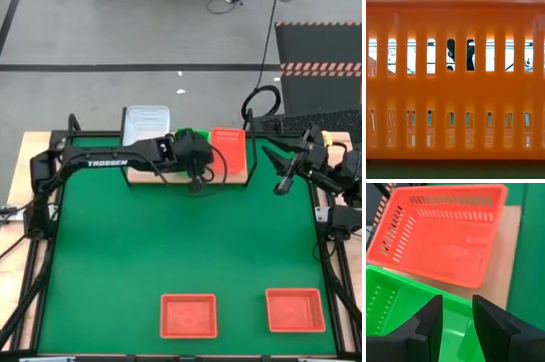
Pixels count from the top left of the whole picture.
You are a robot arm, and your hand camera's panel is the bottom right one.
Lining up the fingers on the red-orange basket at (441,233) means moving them 12 mm left and 31 mm up.
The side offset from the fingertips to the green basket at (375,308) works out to 94 mm left.
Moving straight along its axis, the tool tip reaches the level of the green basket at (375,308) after 81 mm.
